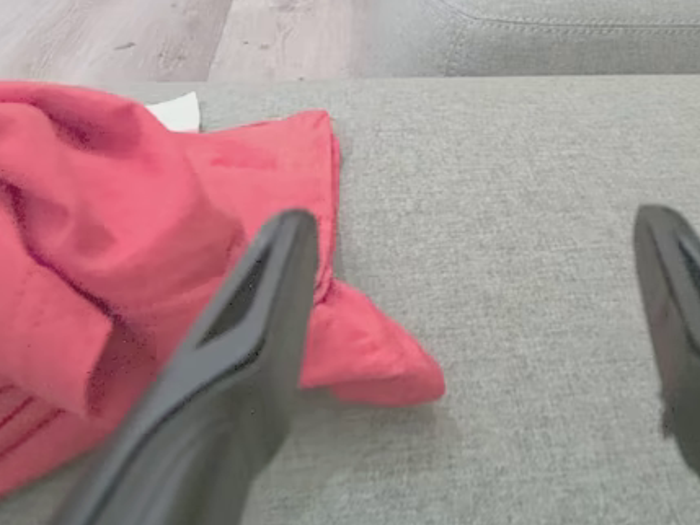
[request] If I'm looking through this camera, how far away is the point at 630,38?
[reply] Roughly 561mm from the viewpoint.
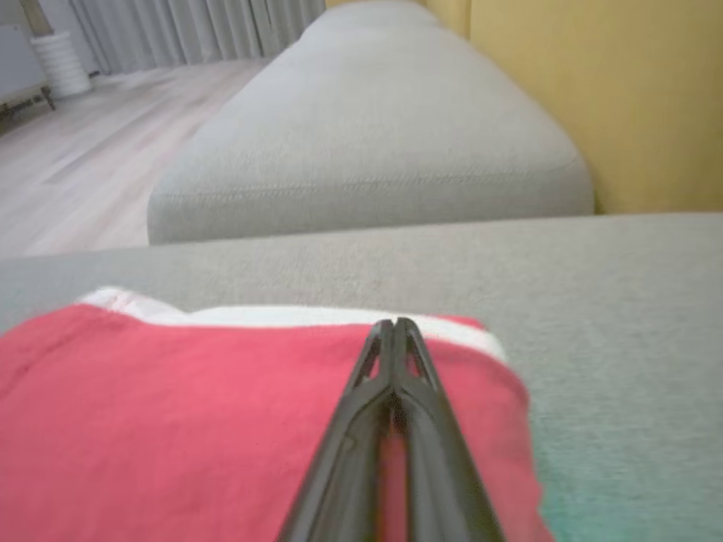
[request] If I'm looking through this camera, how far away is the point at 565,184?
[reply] Roughly 418mm from the viewpoint.
